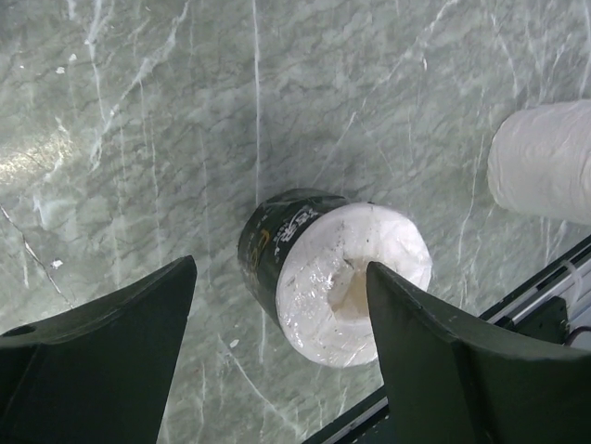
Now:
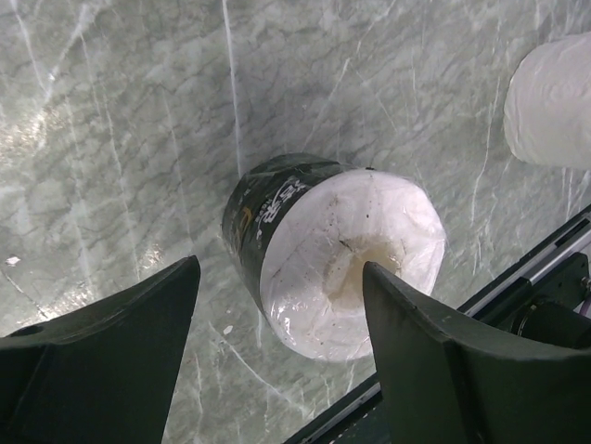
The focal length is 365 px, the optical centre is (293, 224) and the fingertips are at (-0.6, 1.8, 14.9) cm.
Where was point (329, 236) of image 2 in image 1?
[336, 255]
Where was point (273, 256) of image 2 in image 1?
[288, 268]
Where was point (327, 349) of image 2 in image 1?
[329, 354]
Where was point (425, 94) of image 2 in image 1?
[419, 145]
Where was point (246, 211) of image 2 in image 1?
[264, 232]
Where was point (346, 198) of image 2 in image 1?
[351, 224]
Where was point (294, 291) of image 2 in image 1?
[304, 299]
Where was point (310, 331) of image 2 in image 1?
[315, 336]
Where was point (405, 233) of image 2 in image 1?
[398, 258]
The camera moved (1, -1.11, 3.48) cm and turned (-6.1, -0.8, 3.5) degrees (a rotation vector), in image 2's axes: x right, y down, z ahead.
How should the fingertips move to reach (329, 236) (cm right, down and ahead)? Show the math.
In image 1: (336, 255)
Lens distortion: small
Without the rotation = (336, 255) rotated by (6.1, 0.8, -3.5) degrees = (342, 213)
Disparity in y = 213 - 236 = -23 px
Pixels from centre = 213 - 224 = -11 px
Depth = (focal length · move down - pixels from centre · move ahead) / disparity = (365 · (-1.11) - (-11) · 3.48) / (-23) = (-405.15 - (-38.28)) / (-23) = -366.87 / (-23) = 16.0 cm
Right of the camera = (x - centre x) · depth / focal length = (329 - 293) · 16.0 / 365 = 1.6 cm
Down from the camera = (y - centre y) · depth / focal length = (236 - 224) · 16.0 / 365 = 0.5 cm
From the fingertips = (right, down, depth) - fingertips = (1.6, 0.5, 16.0) - (-0.6, 1.8, 14.9) = (2.2, -1.3, 1.1) cm
Would closing now pinch that exact spot? no
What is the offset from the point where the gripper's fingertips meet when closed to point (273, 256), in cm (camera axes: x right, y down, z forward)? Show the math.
In image 1: (288, 268)
Lens distortion: small
Without the rotation = (288, 268) rotated by (6.1, 0.8, -3.5) degrees = (295, 229)
Disparity in y = 229 - 256 = -27 px
Pixels from centre = 229 - 224 = 5 px
Depth = (focal length · move down - pixels from centre · move ahead) / disparity = (365 · (-1.11) - 5 · 3.48) / (-27) = (-405.15 - 17.4) / (-27) = -422.55 / (-27) = 15.7 cm
Right of the camera = (x - centre x) · depth / focal length = (273 - 293) · 15.7 / 365 = -0.9 cm
Down from the camera = (y - centre y) · depth / focal length = (256 - 224) · 15.7 / 365 = 1.4 cm
From the fingertips = (right, down, depth) - fingertips = (-0.9, 1.4, 15.7) - (-0.6, 1.8, 14.9) = (-0.3, -0.4, 0.8) cm
Would closing now pinch that exact spot? maybe
